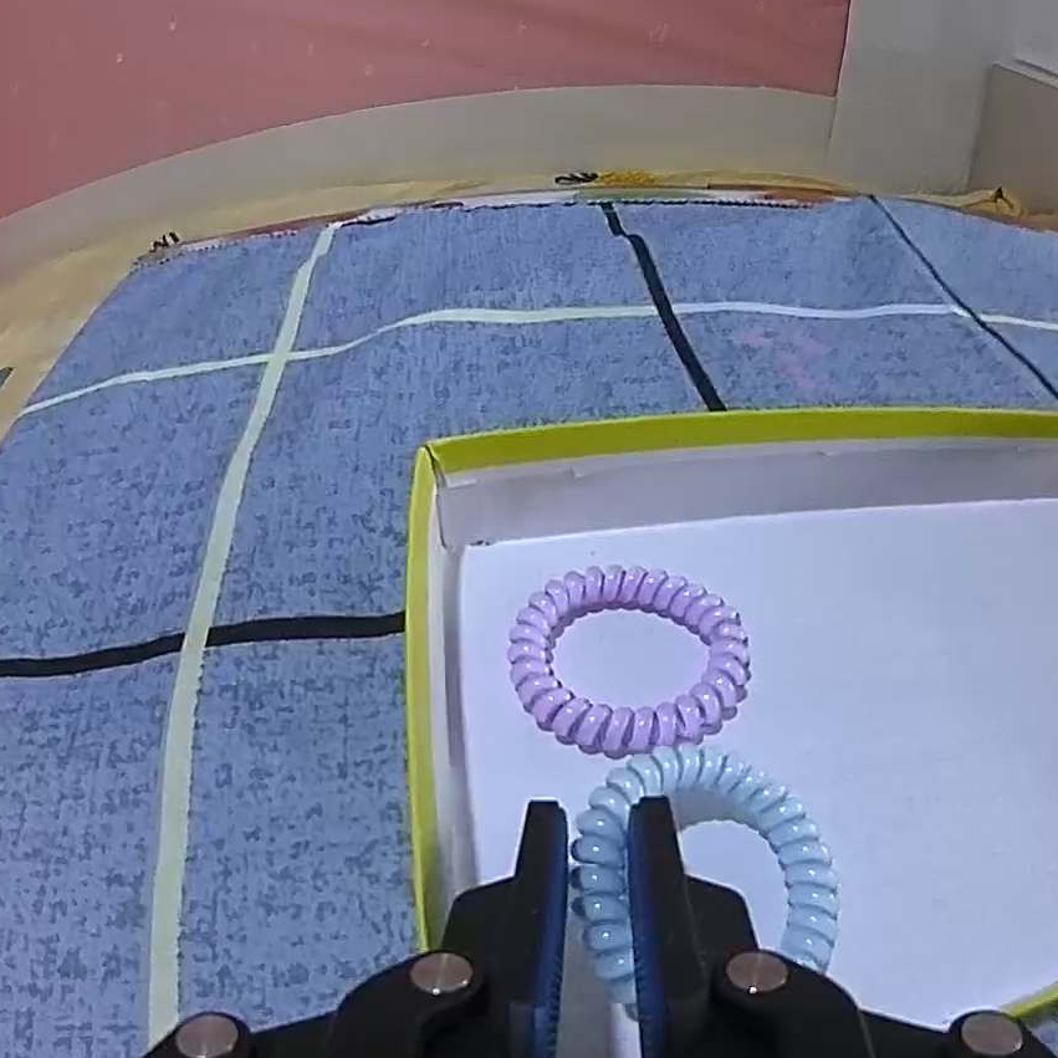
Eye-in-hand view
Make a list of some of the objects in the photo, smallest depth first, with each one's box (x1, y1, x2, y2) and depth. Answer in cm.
light blue spiral hair tie: [571, 745, 839, 1008]; 14.6 cm
purple spiral hair tie: [507, 566, 750, 758]; 16.0 cm

